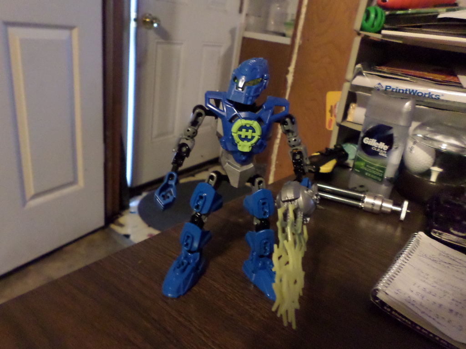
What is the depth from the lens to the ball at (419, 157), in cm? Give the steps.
Edge pixels: (404, 150), (432, 165)
True span across the view ≈ 4.6 cm
Span in the image = √((432 − 404)² + (165 − 150)²) = 32 px
Focal length ≈ 340 px
Distance = focal length × true span / span in the image = 340 × 4.6 / 32 = 48.9 cm
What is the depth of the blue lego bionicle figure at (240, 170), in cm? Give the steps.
Edge pixels: (243, 61), (189, 289)
True span across the view ≈ 17.2 cm
Span in the image = √((243 − 189)² + (289 − 61)²) = 234 px
Distance = focal length × true span / span in the image = 340 × 17.2 / 234 = 25.0 cm
